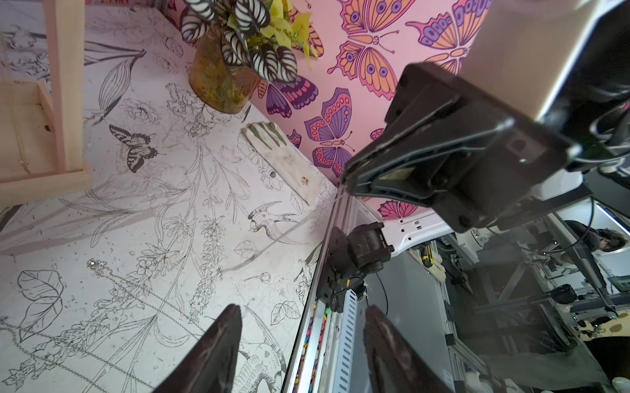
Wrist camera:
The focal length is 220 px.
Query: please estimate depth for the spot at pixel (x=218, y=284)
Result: Around 35.4 cm
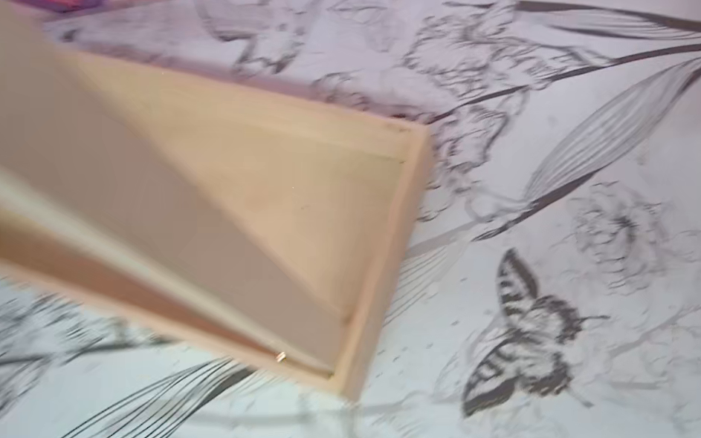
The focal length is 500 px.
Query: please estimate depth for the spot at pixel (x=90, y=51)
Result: Around 44.3 cm
